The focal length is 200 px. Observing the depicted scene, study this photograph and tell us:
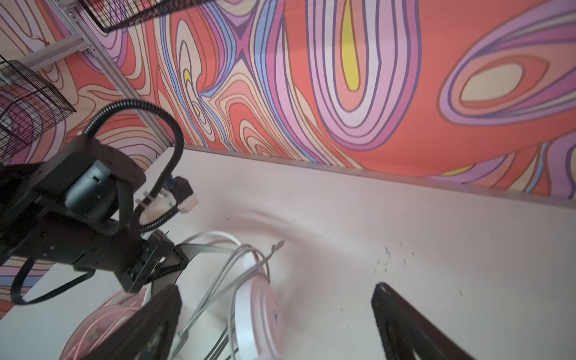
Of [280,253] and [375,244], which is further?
[280,253]

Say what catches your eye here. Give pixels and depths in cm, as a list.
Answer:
- worktop [405,218]: 38.2 cm
- white headphones [259,314]: 22.0 cm

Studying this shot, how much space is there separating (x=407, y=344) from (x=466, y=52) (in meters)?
0.378

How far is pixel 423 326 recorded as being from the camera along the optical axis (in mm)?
65

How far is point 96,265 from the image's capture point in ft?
0.779

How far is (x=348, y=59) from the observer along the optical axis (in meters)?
0.359

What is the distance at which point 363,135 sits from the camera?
445 millimetres

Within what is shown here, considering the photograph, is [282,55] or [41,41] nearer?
[282,55]

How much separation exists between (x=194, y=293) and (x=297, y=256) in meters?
0.217

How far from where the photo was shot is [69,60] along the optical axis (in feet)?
1.945

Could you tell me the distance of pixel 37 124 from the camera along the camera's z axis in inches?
21.66

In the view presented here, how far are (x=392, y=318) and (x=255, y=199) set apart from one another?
0.448 m

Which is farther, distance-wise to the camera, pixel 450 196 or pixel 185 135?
pixel 185 135

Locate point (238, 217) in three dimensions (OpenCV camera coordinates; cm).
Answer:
(-9.3, 8.8, 49.5)

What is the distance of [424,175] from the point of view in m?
0.439

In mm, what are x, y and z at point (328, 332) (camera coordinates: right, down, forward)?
(81, 220, 307)

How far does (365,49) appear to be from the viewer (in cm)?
33.7

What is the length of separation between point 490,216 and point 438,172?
110 millimetres
